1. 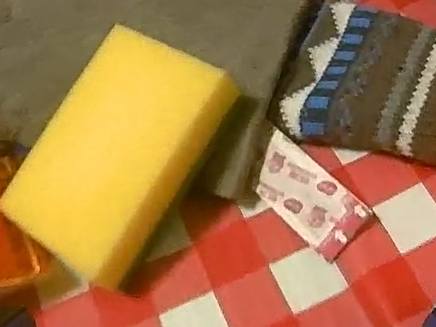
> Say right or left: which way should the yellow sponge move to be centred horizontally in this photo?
right
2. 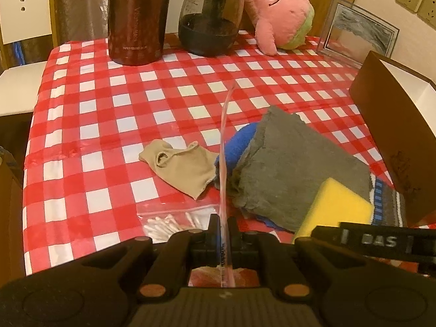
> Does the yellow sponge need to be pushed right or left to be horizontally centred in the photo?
left
